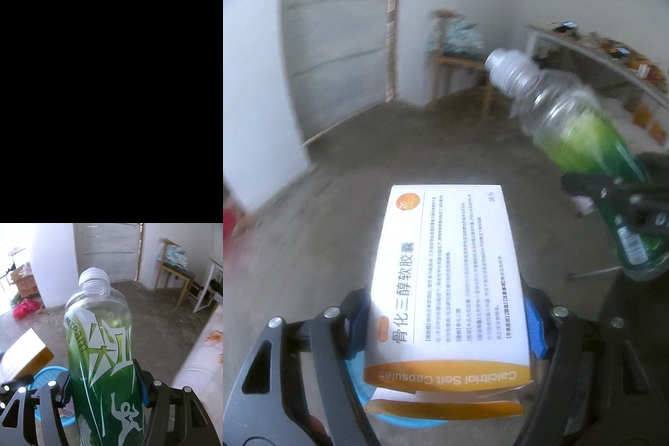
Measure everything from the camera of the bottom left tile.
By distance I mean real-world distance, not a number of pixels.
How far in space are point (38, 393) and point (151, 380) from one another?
0.305 feet

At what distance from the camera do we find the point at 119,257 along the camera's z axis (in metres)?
1.057

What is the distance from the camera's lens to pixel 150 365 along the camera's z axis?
0.639 meters

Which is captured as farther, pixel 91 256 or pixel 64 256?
pixel 91 256

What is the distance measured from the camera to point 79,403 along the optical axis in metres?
0.071

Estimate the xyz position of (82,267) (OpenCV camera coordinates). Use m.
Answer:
(-0.312, -0.737, 0.992)

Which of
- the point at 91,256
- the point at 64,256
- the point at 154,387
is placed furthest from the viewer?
the point at 91,256

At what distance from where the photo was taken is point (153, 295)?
1180 millimetres

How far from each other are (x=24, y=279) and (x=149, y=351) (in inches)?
55.98

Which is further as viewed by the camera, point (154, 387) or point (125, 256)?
point (125, 256)

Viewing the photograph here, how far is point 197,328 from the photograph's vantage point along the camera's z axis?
88.4cm

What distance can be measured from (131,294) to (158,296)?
34.2cm

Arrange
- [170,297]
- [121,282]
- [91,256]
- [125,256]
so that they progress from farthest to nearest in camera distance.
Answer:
1. [121,282]
2. [170,297]
3. [125,256]
4. [91,256]

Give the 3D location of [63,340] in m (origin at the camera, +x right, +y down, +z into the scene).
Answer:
(-0.340, 0.043, 0.727)

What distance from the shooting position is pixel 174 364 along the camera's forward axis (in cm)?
64.2

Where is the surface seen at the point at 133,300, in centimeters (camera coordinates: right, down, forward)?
(23.7, -35.4, 107.9)

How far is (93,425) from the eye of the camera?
0.197 ft

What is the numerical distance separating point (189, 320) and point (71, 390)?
124.5 cm

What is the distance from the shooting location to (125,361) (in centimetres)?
8.5

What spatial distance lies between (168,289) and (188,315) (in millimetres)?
563

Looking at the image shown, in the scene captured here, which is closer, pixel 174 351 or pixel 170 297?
pixel 174 351

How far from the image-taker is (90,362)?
0.078 metres

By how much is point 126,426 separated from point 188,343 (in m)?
0.949
